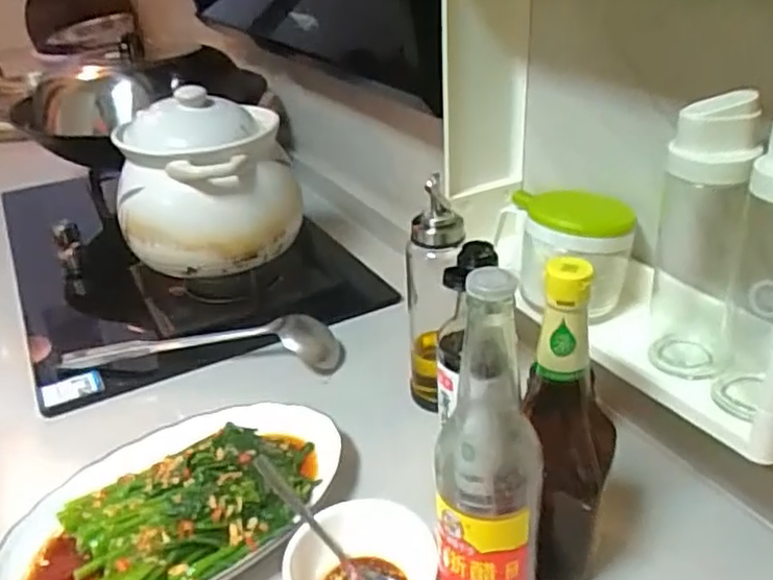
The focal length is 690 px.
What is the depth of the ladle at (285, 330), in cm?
80.7
